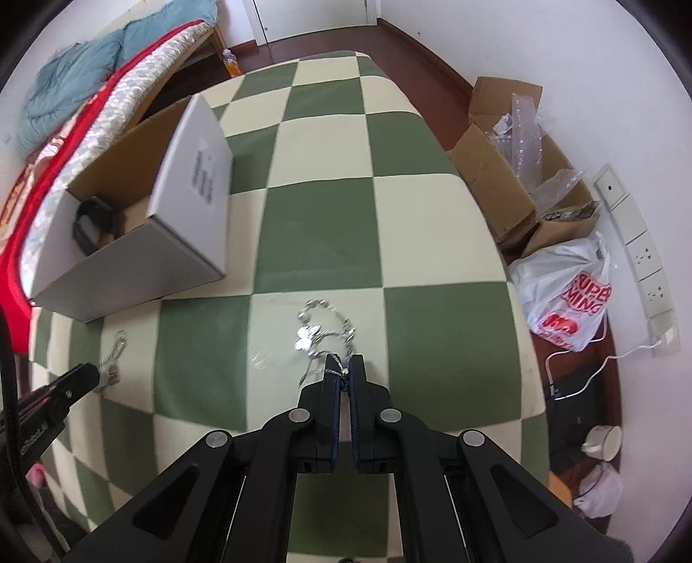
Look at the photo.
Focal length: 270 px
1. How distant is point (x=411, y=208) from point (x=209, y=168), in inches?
Around 5.4 inches.
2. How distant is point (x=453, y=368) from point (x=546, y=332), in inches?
Around 20.7 inches.
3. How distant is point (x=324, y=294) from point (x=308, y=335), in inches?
Around 1.0 inches.
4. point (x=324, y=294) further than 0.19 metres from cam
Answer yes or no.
no
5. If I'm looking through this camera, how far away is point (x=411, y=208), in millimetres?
Looks like 160 millimetres.
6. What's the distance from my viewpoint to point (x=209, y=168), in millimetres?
Somewhere near 147 millimetres.
